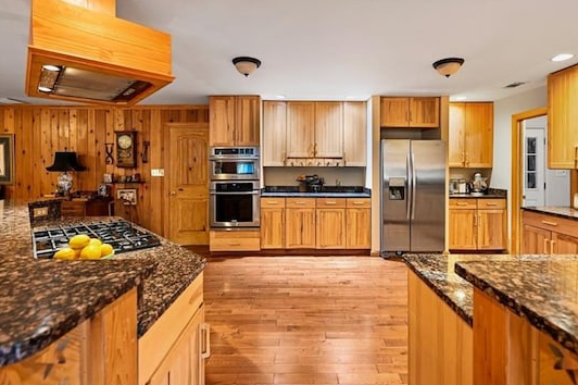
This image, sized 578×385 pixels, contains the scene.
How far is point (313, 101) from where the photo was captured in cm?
482

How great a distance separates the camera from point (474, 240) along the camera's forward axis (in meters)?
4.55

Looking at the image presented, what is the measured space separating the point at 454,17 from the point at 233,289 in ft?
10.1

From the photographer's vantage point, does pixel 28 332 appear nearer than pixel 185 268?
Yes

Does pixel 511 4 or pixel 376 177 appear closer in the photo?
pixel 511 4

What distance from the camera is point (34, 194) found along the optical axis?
545 centimetres

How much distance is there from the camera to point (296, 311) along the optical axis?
9.36 ft

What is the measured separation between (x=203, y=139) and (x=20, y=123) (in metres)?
2.98

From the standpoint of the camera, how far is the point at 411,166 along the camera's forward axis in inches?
169

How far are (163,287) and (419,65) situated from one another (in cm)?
307

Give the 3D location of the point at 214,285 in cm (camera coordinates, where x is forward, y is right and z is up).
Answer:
(350, -79, -99)

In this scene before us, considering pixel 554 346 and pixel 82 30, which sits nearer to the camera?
pixel 554 346

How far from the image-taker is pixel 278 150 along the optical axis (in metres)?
4.87

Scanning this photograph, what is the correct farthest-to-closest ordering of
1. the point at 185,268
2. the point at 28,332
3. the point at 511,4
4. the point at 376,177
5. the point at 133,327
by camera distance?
1. the point at 376,177
2. the point at 511,4
3. the point at 185,268
4. the point at 133,327
5. the point at 28,332

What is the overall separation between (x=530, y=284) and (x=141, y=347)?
37.8 inches

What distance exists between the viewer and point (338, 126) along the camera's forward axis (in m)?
4.83

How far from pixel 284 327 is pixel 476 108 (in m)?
4.33

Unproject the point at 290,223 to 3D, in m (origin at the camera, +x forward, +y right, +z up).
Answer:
(4.62, 0.03, -0.44)

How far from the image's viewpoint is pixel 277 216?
15.2ft

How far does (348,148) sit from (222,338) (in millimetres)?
3295

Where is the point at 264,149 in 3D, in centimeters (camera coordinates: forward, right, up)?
(487, -36, 66)

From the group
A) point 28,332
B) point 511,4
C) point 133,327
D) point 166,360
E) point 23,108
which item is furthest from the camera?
point 23,108

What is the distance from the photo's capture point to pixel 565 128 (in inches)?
119
